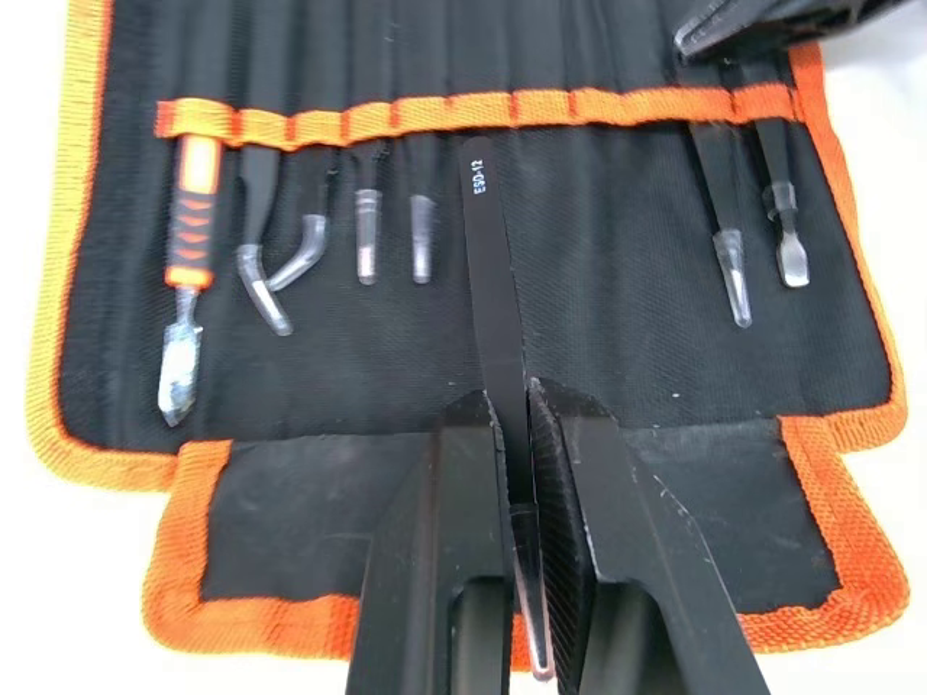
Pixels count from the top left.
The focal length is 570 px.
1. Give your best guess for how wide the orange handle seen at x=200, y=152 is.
About 0.4 in.
